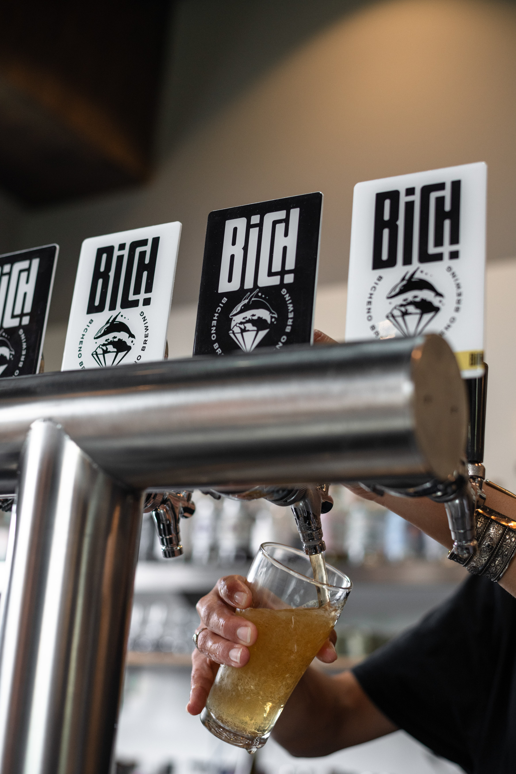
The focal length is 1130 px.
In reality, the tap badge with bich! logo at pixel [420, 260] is 9 cm wide.
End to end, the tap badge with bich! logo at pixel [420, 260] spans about 14 cm.
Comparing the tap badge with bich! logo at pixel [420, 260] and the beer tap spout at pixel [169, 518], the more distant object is the beer tap spout.
